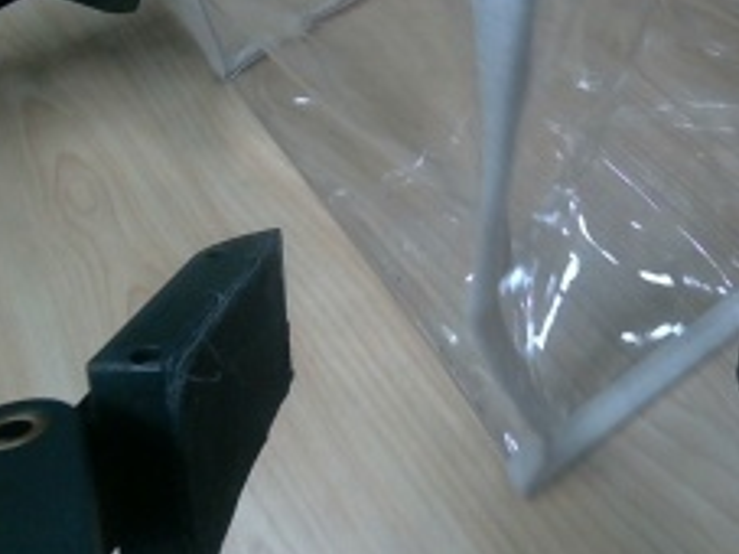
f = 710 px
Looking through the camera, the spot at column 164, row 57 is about 14.5 inches away.
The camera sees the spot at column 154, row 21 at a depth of 15.3 inches.
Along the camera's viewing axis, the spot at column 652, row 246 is 9.4 inches out.
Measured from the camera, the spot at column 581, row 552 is 7.8 inches away.
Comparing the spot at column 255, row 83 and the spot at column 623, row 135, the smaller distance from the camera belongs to the spot at column 623, row 135.
